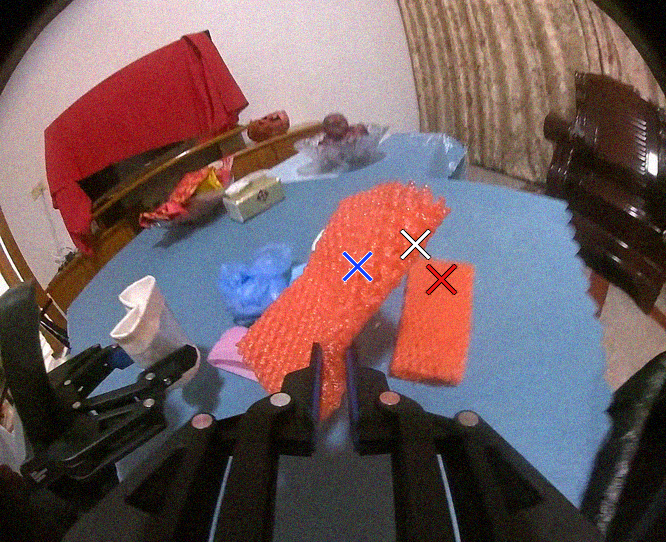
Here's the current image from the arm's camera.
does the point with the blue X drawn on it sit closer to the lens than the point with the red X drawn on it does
Yes.

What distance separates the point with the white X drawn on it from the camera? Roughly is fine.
13 centimetres.

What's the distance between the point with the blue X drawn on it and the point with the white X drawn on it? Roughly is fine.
3 centimetres.

